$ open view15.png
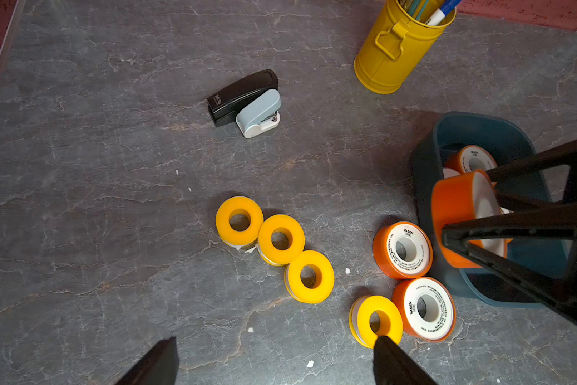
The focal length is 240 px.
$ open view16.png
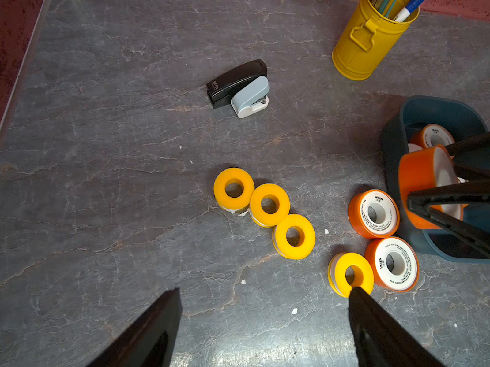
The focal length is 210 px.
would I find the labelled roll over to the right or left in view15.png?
Right
